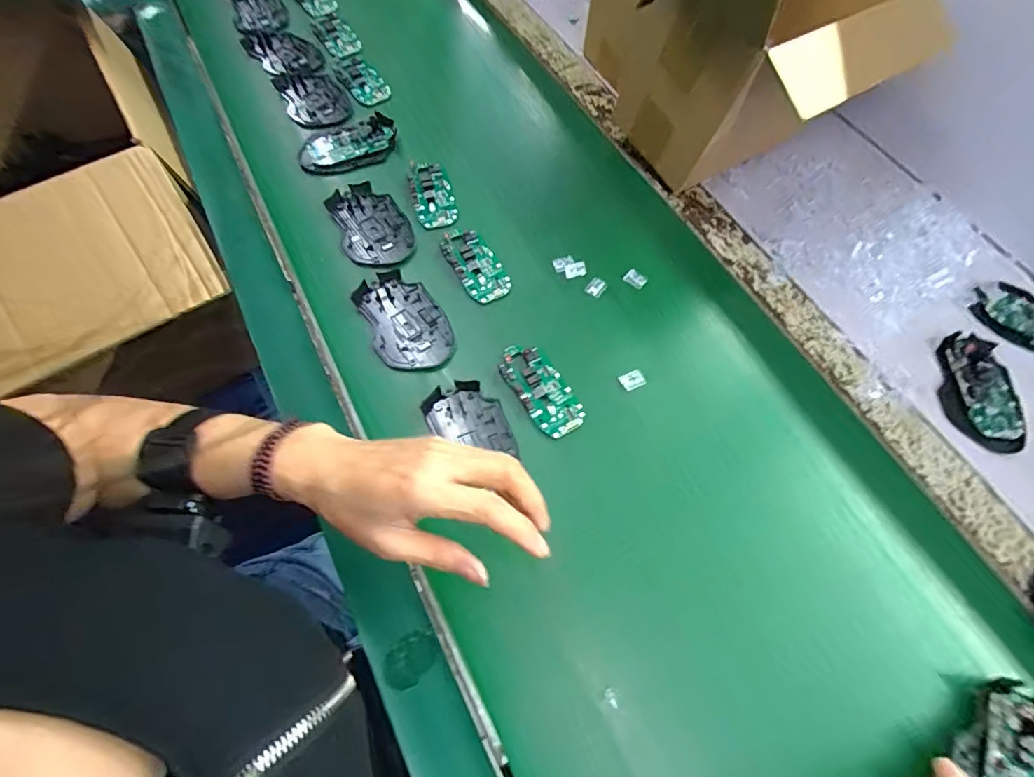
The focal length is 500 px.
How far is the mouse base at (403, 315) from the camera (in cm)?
47.9
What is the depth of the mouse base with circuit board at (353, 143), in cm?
56.2
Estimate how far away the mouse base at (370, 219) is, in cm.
52.1
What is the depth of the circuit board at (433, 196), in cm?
54.2
